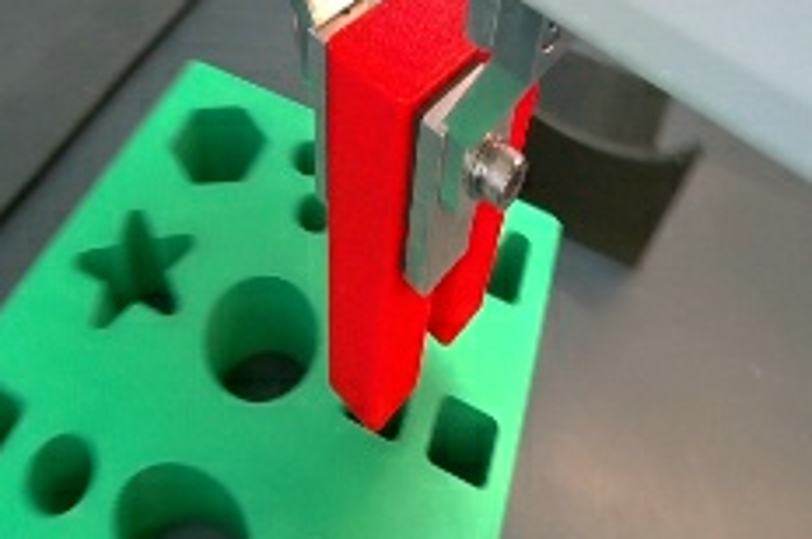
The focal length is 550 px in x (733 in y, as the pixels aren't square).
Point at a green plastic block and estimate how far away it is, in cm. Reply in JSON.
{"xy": [152, 446], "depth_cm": 22.4}
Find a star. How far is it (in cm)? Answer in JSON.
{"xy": [134, 267], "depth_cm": 28.8}
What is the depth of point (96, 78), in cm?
38.6
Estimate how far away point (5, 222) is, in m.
0.33
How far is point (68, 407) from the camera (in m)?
0.23
